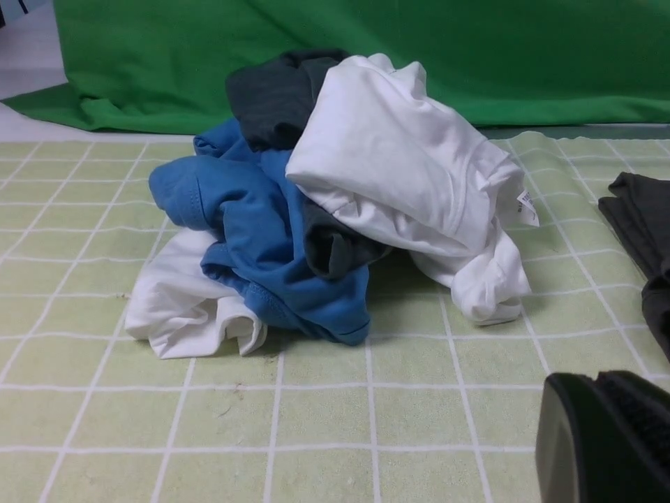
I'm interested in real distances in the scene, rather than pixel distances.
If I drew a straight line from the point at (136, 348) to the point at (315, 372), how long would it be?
10.1 centimetres
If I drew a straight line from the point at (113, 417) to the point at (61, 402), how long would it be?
3.1 centimetres
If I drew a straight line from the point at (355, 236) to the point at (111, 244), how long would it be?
18.8 centimetres
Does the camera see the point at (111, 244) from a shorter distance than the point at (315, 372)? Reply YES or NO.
NO
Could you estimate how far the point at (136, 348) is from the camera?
35.0 centimetres
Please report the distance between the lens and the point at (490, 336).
35.6 centimetres
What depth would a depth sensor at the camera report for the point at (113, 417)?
30.8 centimetres
